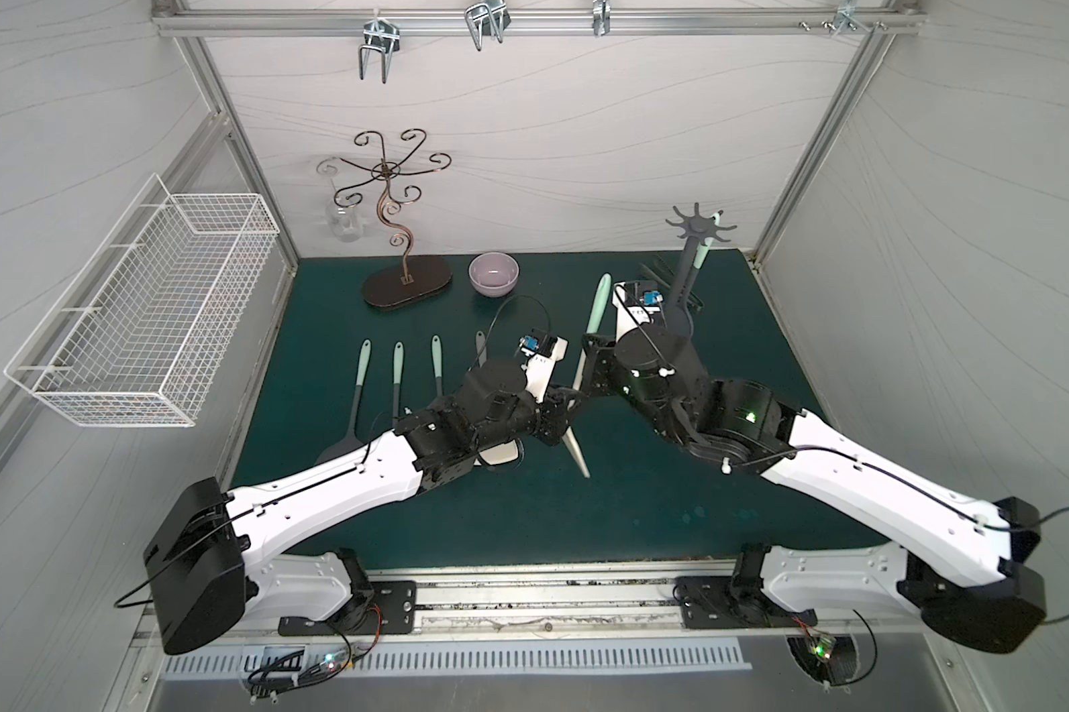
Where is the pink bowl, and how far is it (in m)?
(494, 275), 1.143 m
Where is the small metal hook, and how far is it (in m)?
(601, 21), 0.795 m
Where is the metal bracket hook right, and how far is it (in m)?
(845, 17), 0.786 m
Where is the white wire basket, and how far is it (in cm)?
(140, 330), 69.5 cm
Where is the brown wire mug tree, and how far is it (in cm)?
(415, 281), 115.9 cm
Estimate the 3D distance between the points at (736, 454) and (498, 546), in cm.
50.3
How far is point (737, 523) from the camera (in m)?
0.842
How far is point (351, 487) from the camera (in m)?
0.486
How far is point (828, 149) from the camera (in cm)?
101.7
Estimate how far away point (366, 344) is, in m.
1.056
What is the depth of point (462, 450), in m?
0.559
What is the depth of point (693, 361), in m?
0.470
